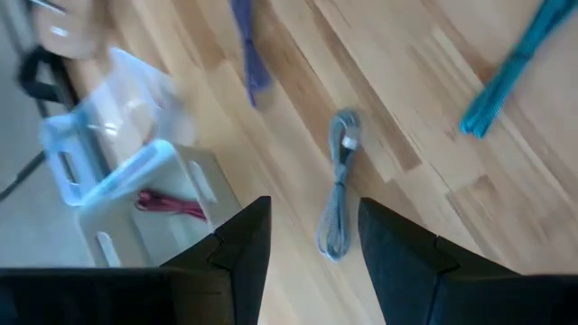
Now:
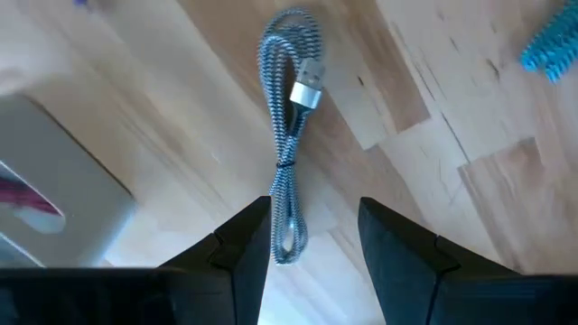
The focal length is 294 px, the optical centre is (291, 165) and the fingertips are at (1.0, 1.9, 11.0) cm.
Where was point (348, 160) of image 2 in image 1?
[376, 189]
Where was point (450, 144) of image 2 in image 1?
[436, 179]
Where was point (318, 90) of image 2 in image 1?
[357, 142]
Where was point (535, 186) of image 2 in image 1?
[500, 209]
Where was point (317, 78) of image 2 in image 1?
[356, 135]
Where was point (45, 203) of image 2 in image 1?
[199, 211]
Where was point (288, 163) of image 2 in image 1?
[340, 183]
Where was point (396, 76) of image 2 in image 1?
[399, 141]
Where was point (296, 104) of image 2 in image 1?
[345, 148]
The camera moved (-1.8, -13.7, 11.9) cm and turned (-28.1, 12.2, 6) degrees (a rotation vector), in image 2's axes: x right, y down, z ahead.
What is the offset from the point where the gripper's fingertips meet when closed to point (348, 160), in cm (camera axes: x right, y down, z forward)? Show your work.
Match in image 1: (376, 189)
Lens distortion: small
Corrected for the turn = (376, 189) rotated by (28.1, -12.2, -6) degrees = (309, 33)
Disparity in y = 33 - 160 = -127 px
Pixels from centre = 33 - 165 = -132 px
Depth = (focal length · move down - pixels from centre · move ahead) / disparity = (294 · (-13.7) - (-132) · 11.9) / (-127) = (-4027.8 - (-1570.8)) / (-127) = -2457 / (-127) = 19.3 cm
Right of the camera = (x - centre x) · depth / focal length = (348 - 291) · 19.3 / 294 = 3.7 cm
Down from the camera = (y - centre y) · depth / focal length = (160 - 165) · 19.3 / 294 = -0.3 cm
From the fingertips = (right, down, depth) - fingertips = (3.7, -0.3, 19.3) - (1.0, 1.9, 11.0) = (2.7, -2.2, 8.3) cm
Would the fingertips close on that exact spot? no
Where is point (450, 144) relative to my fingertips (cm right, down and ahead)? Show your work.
Match in image 1: (436, 179)
Lens distortion: small
Corrected for the turn = (436, 179) rotated by (28.1, -12.2, -6) degrees = (368, 17)
Disparity in y = 17 - 144 = -127 px
Pixels from centre = 17 - 165 = -148 px
Depth = (focal length · move down - pixels from centre · move ahead) / disparity = (294 · (-13.7) - (-148) · 11.9) / (-127) = (-4027.8 - (-1761.2)) / (-127) = -2266.6 / (-127) = 17.8 cm
Right of the camera = (x - centre x) · depth / focal length = (450 - 291) · 17.8 / 294 = 9.6 cm
Down from the camera = (y - centre y) · depth / focal length = (144 - 165) · 17.8 / 294 = -1.3 cm
From the fingertips = (right, down, depth) - fingertips = (9.6, -1.3, 17.8) - (1.0, 1.9, 11.0) = (8.6, -3.2, 6.8) cm
Would the fingertips close on that exact spot? no
